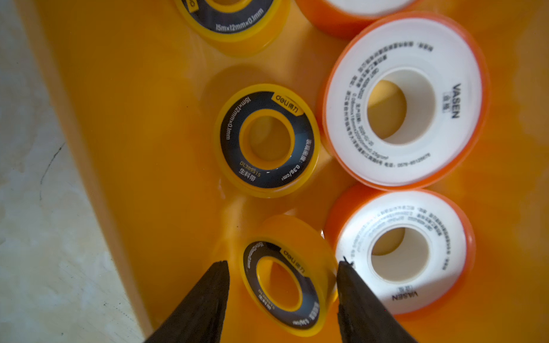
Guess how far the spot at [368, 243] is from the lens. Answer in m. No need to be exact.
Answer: ~0.11 meters
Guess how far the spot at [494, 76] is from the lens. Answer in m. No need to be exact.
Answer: ~0.09 meters
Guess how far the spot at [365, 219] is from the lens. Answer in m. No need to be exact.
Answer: ~0.10 meters
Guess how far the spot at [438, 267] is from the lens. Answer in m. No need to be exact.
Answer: ~0.10 meters
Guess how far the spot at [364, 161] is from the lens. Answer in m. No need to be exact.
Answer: ~0.09 meters
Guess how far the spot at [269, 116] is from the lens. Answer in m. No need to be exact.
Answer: ~0.11 meters
